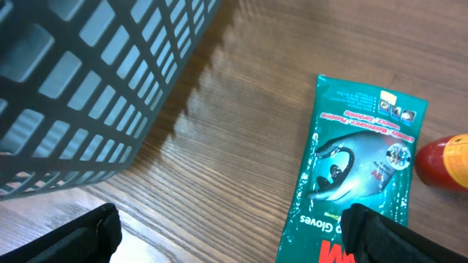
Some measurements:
Figure out the distance from the fingertips to the glove packet. Answer: 237 millimetres
Figure out the distance from the fingertips to the grey plastic basket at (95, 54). Answer: 127 millimetres
Figure out the distance from the fingertips to the red bottle. Answer: 277 millimetres
